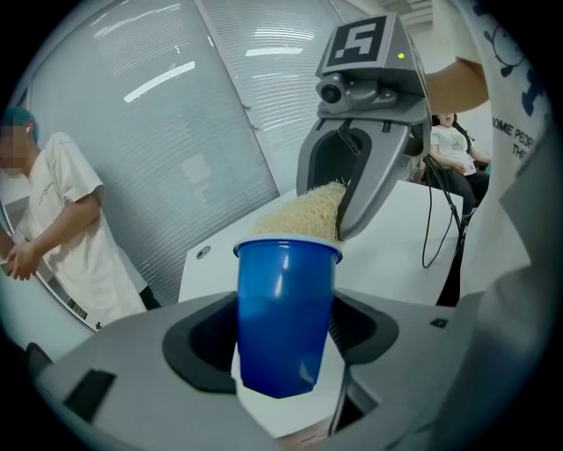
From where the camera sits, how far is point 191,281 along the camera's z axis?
33.2 centimetres

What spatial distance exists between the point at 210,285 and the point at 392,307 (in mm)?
360

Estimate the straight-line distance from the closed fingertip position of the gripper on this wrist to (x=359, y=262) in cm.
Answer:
18.0

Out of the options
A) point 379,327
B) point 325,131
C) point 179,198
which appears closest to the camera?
point 379,327

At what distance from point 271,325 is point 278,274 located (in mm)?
31

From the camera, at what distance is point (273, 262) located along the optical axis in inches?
2.96

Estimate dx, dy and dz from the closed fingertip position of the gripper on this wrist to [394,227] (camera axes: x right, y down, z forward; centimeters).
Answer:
(24.7, -4.2, 13.2)

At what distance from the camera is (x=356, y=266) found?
0.22 m

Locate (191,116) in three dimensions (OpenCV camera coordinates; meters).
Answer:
(-0.341, -0.405, 0.368)

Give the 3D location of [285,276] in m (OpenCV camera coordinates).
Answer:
(0.003, 0.031, 0.073)

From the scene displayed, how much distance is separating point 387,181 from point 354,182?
0.070 ft

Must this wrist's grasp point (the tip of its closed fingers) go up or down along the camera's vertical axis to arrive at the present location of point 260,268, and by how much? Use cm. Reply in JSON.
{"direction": "up", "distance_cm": 2.6}

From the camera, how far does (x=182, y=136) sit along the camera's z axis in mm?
385

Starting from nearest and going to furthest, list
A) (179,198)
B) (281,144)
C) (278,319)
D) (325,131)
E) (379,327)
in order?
(379,327), (278,319), (325,131), (179,198), (281,144)

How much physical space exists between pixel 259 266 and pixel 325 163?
4.40 inches

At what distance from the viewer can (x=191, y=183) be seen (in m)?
0.47

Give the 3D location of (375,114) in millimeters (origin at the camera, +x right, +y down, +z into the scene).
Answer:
(70, -80, 69)

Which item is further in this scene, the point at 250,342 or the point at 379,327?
the point at 250,342

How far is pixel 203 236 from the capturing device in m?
0.56

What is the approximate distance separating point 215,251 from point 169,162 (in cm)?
39.2

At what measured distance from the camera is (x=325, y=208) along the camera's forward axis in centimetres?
8.8

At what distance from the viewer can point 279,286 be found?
0.07 meters

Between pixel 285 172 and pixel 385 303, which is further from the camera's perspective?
pixel 285 172

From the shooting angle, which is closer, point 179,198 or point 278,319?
point 278,319

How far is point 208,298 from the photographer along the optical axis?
0.265ft

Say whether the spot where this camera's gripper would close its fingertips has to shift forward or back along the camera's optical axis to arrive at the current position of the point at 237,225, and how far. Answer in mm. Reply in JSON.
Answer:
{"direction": "forward", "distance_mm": 406}

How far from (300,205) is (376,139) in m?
0.07
